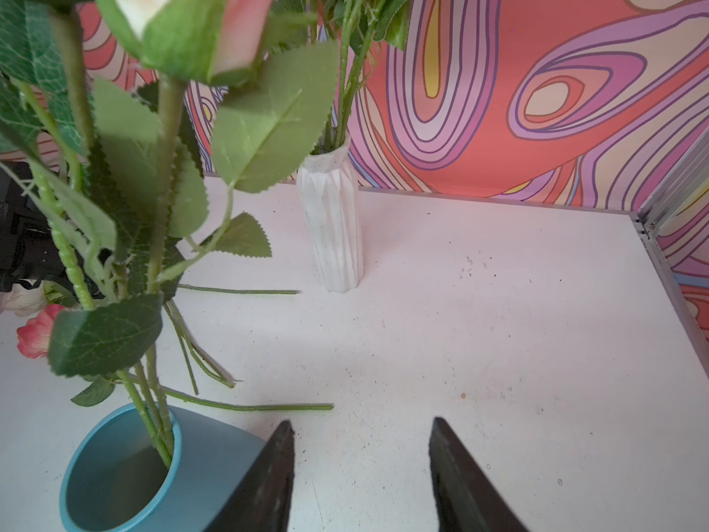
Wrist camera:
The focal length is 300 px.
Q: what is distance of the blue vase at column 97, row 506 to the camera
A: 7.6 inches
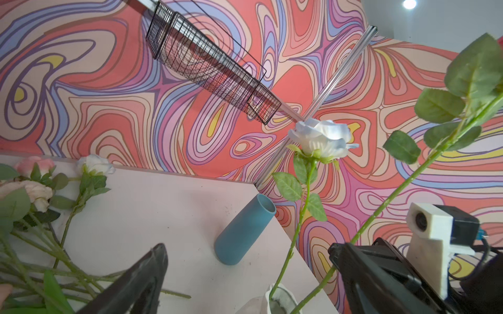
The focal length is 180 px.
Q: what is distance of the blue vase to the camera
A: 19.8 inches
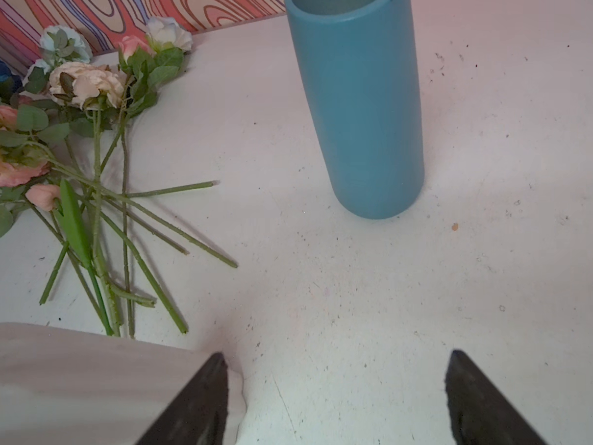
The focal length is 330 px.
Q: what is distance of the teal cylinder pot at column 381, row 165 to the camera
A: 10.7 inches
